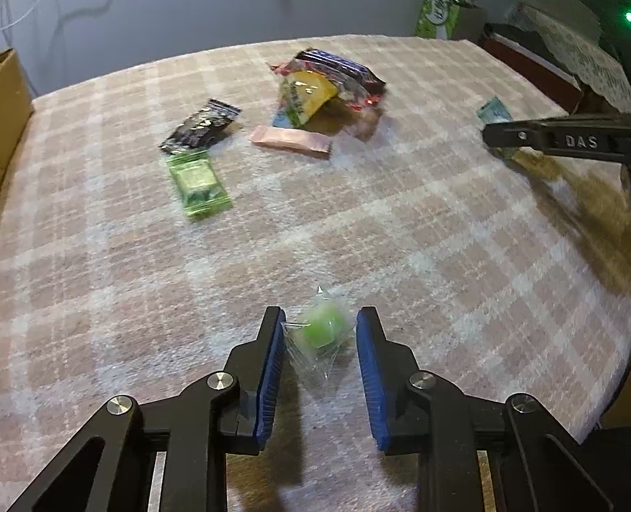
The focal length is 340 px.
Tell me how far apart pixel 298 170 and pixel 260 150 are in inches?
1.11

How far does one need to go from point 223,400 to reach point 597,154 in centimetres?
19.4

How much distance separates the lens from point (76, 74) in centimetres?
49.6

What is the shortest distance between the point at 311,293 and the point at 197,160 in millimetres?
103

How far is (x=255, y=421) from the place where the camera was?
6.9cm

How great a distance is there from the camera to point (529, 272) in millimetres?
164

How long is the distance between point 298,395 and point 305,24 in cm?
81.7

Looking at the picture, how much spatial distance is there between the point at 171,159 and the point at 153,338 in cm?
10.4

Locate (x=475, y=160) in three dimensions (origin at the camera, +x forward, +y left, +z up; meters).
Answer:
(0.218, -0.116, 0.067)

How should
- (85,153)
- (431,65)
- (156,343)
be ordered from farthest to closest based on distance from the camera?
1. (431,65)
2. (85,153)
3. (156,343)

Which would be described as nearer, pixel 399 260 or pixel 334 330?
pixel 334 330

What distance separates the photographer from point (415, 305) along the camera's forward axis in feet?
0.477

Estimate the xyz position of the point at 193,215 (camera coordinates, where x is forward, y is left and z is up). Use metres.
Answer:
(0.160, 0.061, 0.019)

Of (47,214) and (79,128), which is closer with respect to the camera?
(47,214)

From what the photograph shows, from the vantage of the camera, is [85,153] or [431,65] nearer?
[85,153]

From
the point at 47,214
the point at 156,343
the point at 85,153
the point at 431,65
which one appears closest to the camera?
the point at 156,343

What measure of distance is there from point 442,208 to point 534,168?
11.6 centimetres

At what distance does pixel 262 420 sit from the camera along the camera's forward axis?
0.226ft

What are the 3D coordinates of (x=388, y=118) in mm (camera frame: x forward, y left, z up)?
(235, -55, 103)

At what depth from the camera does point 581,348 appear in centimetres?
13.8

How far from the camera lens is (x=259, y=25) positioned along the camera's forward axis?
624 mm

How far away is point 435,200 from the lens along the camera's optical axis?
18.7 centimetres

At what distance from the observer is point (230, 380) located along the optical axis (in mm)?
77
